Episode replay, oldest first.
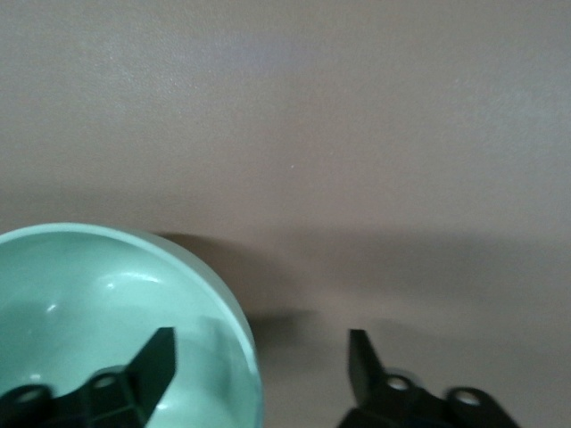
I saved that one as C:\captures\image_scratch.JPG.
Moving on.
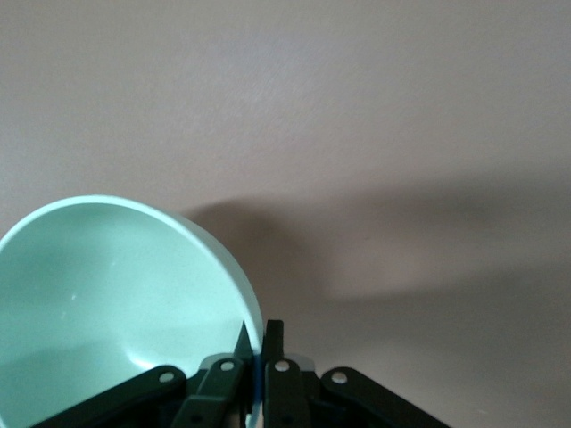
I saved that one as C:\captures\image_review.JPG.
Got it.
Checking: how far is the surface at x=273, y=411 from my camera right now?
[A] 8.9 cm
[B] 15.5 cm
[A]
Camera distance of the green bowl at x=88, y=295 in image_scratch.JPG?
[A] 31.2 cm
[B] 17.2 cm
[B]
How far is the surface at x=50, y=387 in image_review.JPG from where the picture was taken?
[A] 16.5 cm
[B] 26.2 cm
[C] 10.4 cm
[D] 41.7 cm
[A]
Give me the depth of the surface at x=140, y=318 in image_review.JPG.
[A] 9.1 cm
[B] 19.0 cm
[B]
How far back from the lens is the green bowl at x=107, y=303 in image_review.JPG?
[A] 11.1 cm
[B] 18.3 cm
[B]
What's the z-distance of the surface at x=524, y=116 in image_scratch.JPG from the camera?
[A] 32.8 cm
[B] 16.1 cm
[B]
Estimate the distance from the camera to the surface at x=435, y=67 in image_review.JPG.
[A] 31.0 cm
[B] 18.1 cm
[B]
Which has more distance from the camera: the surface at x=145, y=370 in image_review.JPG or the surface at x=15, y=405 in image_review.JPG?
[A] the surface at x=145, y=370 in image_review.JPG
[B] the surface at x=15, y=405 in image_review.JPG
[A]
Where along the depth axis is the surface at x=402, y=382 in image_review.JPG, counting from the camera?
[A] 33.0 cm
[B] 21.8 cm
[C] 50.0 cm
[B]
